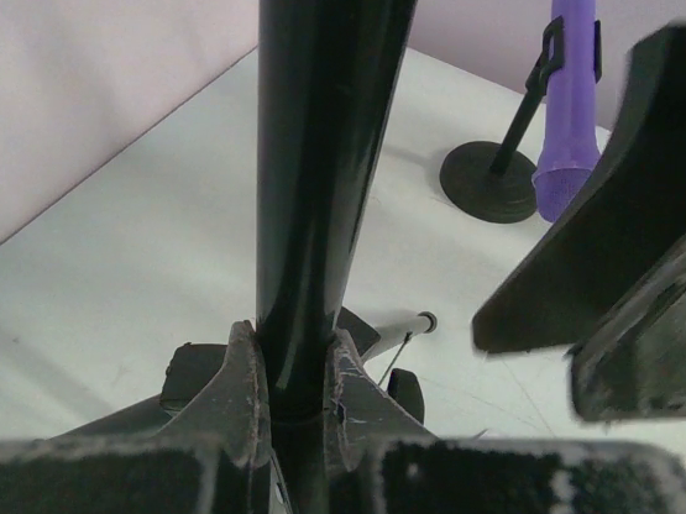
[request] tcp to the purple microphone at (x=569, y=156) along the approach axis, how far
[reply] 9.0 in.
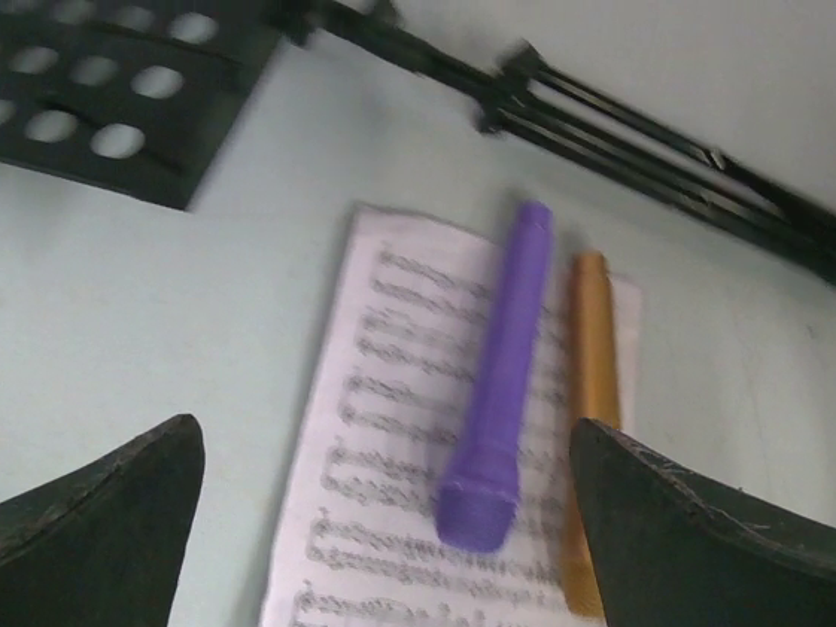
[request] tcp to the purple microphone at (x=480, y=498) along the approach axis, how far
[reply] 3.3 in.
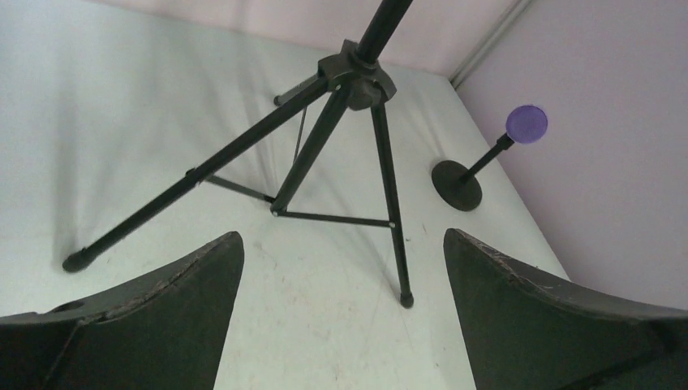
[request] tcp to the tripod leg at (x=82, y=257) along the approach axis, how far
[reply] 3.3 in.
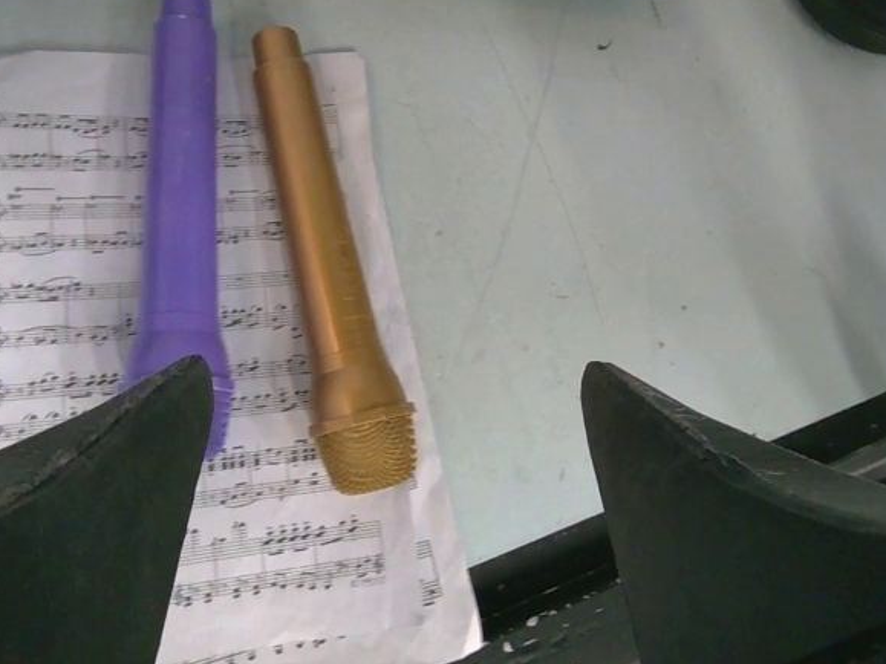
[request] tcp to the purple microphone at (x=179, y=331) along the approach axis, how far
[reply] 3.5 in.
